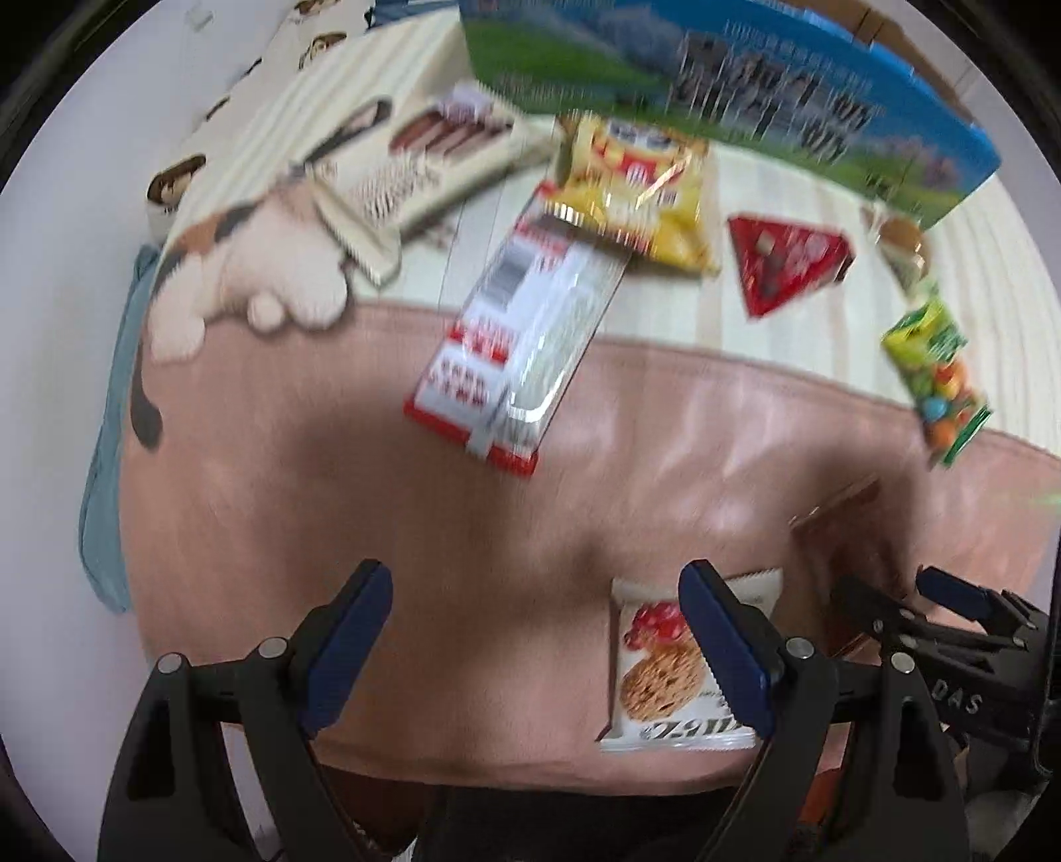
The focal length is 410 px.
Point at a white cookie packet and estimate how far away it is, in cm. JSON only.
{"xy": [662, 670], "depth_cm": 17.1}
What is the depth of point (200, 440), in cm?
17.9
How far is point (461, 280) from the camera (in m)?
0.174
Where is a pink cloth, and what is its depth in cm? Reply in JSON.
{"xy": [330, 497], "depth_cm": 17.4}
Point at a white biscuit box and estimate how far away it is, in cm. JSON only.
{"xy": [412, 166], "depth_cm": 15.8}
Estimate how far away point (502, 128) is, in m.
0.160
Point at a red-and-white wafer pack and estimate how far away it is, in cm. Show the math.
Pixel: (517, 344)
Opposite edges: (467, 300), (578, 366)
Apparent size = sqrt((578 - 467)^2 + (366 - 300)^2) = 129 px
Actual size ≈ 5.8 cm
Distance = focal length * actual size / apparent size = 410 * 5.8 / 129 = 18.4 cm
